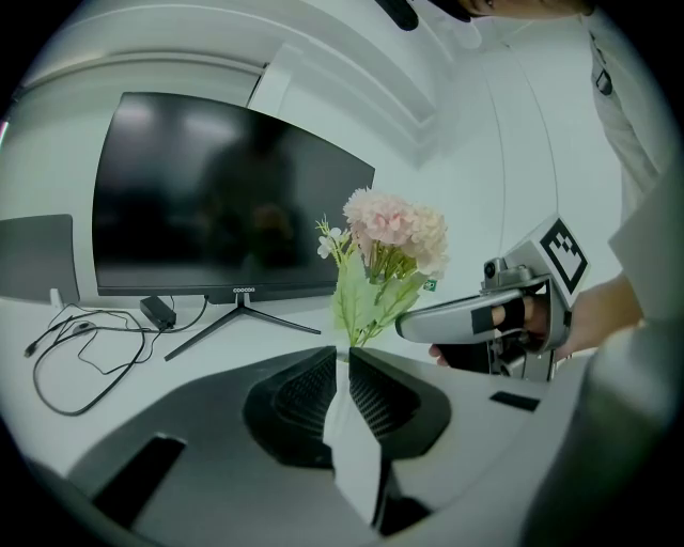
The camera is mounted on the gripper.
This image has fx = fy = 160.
### Can you tell how far point (249,193) is from the camera?
25.4 centimeters, roughly.

### Figure out whether point (251,269) or point (470,319) is nearer the camera.
The closer one is point (470,319).

### So how far is point (470,319) from point (461,265)?
It comes to 93.9 centimeters.

### For this image, determine the depth of point (235,141).
That's 20.5 centimeters.

